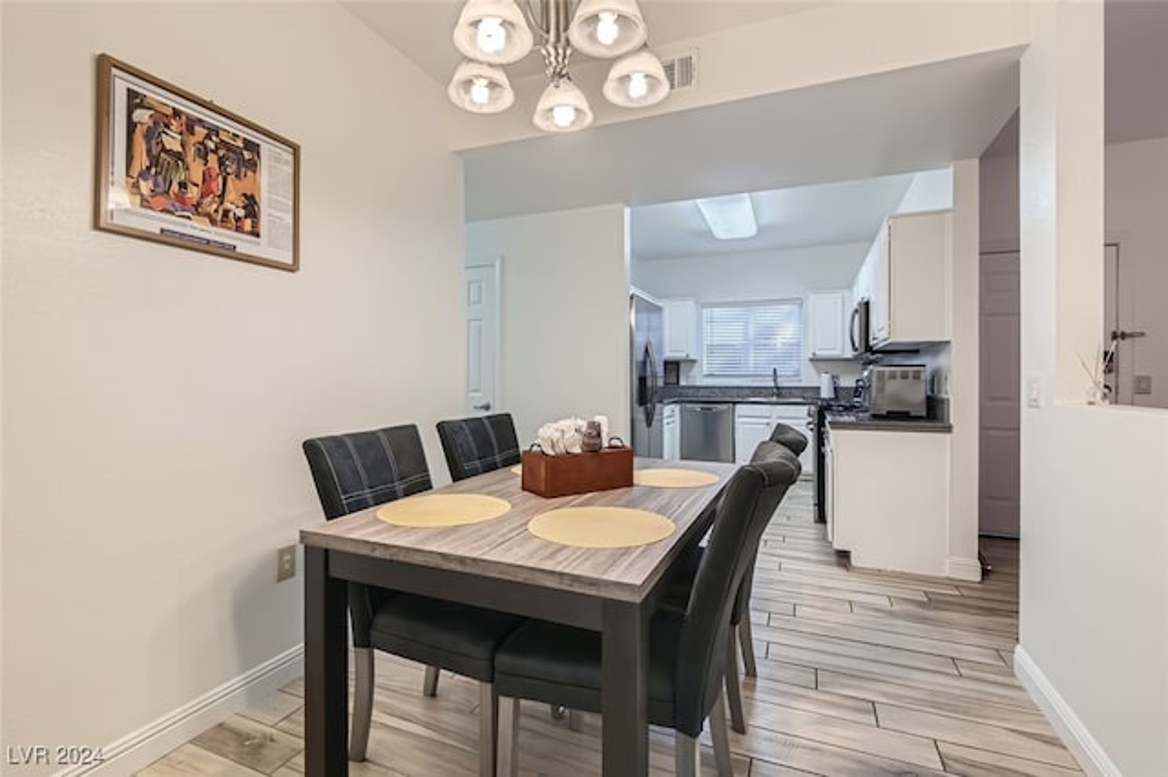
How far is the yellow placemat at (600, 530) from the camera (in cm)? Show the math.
Edges: (527, 527), (675, 527)
Actual span ≈ 36.2 cm
Span in the image = 675 - 527 = 148 px
Focal length ≈ 540 px
Depth = focal length · actual span / span in the image = 540 · 36.2 / 148 = 132.1 cm
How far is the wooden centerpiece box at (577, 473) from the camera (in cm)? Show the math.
Edges: (520, 474), (633, 471)
Actual span ≈ 36.0 cm
Span in the image = √((633 - 520)² + (474 - 471)²) = 113 px
Depth = focal length · actual span / span in the image = 540 · 36.0 / 113 = 172.0 cm
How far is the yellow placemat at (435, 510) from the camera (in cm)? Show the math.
Edges: (375, 511), (510, 510)
Actual span ≈ 37.1 cm
Span in the image = √((510 - 375)² + (511 - 510)²) = 135 px
Depth = focal length · actual span / span in the image = 540 · 37.1 / 135 = 148.4 cm
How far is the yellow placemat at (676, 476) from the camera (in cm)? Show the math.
Edges: (634, 478), (719, 478)
Actual span ≈ 30.4 cm
Span in the image = 719 - 634 = 85 px
Depth = focal length · actual span / span in the image = 540 · 30.4 / 85 = 193.1 cm
